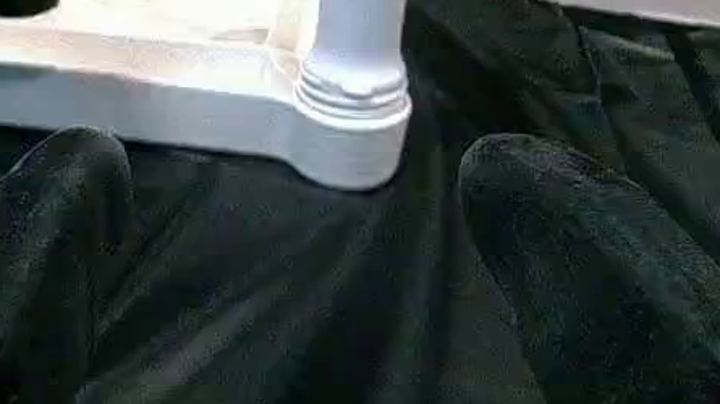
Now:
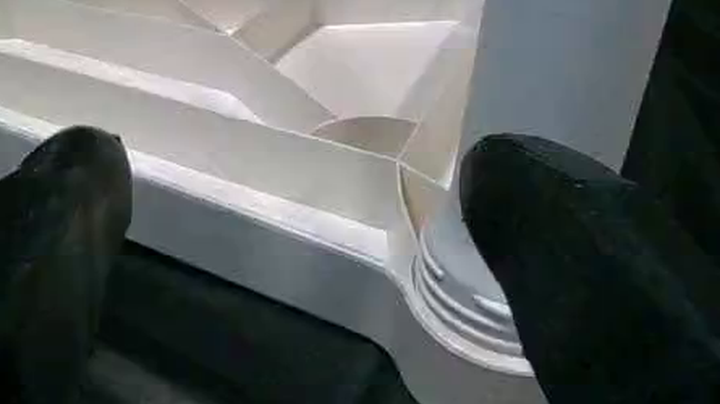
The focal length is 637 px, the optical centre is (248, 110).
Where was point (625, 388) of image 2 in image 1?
on the gripper
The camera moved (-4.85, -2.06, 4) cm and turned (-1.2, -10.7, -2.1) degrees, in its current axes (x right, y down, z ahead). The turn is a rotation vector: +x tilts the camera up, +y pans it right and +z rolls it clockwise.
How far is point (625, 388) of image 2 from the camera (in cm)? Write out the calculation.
In image 1: it moves with the camera, so can't triangulate
Depth ≈ 6.6 cm
